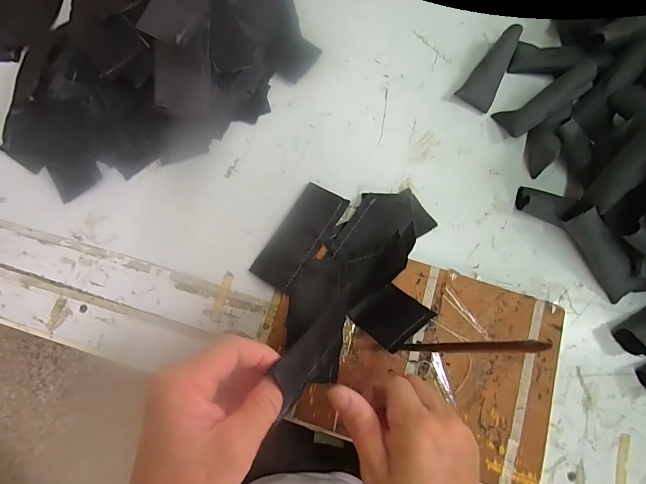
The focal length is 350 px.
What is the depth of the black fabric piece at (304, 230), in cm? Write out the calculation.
Edges: (330, 192), (267, 283)
True size ~ 11.6 cm
Size in pixels = sqrt((330 - 267)**2 + (283 - 192)**2) = 111 px
Depth = focal length * true size / size in pixels = 350 * 11.6 / 111 = 36.6 cm
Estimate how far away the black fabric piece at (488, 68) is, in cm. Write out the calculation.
Edges: (519, 24), (469, 105)
True size ~ 11.2 cm
Size in pixels = sqrt((519 - 469)**2 + (105 - 24)**2) = 95 px
Depth = focal length * true size / size in pixels = 350 * 11.2 / 95 = 41.3 cm
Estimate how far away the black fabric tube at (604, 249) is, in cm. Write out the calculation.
Edges: (578, 214), (630, 292)
True size ~ 9.4 cm
Size in pixels = sqrt((630 - 578)**2 + (292 - 214)**2) = 94 px
Depth = focal length * true size / size in pixels = 350 * 9.4 / 94 = 35.0 cm
